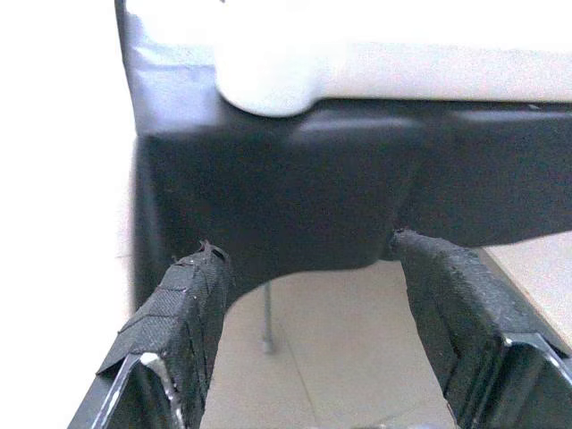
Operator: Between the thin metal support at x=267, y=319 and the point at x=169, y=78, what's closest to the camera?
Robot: The point at x=169, y=78, it seems.
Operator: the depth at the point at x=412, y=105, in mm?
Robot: The depth is 257 mm.
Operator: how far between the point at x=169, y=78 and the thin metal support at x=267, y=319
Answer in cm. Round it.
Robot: I'd say 71 cm.
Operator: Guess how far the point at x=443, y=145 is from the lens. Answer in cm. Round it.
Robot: About 26 cm from the camera.
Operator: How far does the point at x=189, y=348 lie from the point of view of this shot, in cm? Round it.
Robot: About 7 cm.
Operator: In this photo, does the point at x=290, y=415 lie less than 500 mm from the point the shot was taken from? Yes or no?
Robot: No
